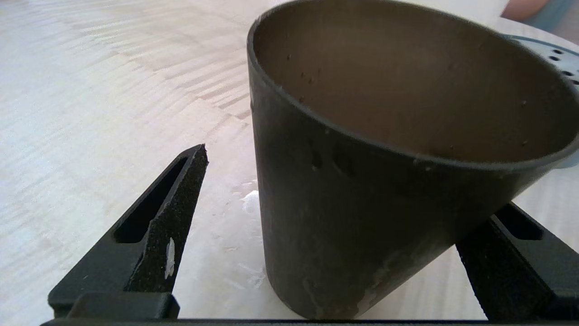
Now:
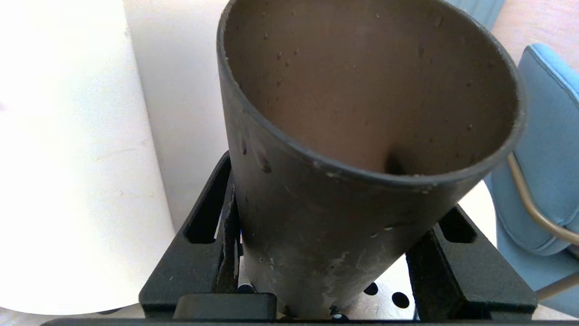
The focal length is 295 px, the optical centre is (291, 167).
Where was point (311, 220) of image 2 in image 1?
on the gripper
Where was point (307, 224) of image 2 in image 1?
on the gripper
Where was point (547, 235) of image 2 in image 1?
out of view
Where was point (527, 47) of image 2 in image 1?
out of view
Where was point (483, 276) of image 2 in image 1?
on the gripper
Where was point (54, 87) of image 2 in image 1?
out of view
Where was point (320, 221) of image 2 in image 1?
on the gripper
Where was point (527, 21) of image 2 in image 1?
out of view
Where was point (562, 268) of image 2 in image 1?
out of view
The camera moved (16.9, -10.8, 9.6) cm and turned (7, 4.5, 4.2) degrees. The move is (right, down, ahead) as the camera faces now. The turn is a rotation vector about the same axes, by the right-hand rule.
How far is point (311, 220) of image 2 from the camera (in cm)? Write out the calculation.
In image 1: it moves with the camera, so can't triangulate
Depth ≈ 7.7 cm
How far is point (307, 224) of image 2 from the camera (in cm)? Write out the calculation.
In image 1: it moves with the camera, so can't triangulate
Depth ≈ 7.9 cm
